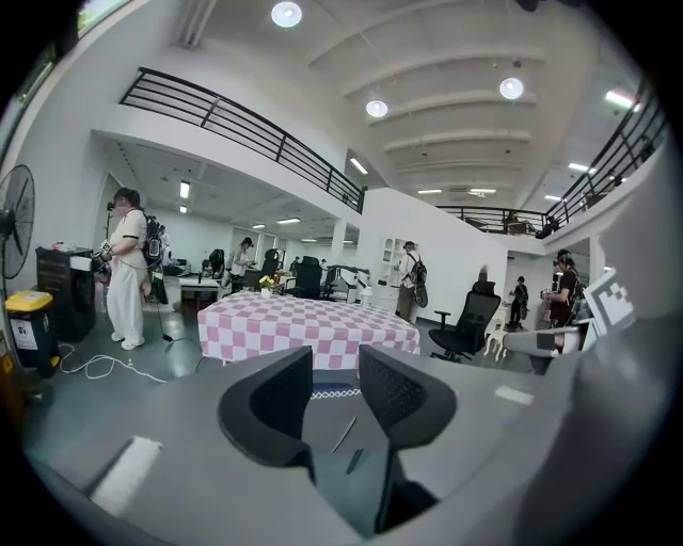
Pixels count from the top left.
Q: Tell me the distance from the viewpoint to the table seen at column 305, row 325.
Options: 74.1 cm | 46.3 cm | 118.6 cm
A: 74.1 cm
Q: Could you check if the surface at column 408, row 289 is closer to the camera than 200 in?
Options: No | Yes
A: Yes
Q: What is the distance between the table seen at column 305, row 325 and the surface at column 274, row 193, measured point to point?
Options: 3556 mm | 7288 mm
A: 3556 mm
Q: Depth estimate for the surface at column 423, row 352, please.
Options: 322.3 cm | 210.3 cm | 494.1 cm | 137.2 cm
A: 210.3 cm
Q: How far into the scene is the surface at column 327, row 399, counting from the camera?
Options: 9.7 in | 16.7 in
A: 9.7 in
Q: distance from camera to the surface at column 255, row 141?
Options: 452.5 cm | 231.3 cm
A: 231.3 cm
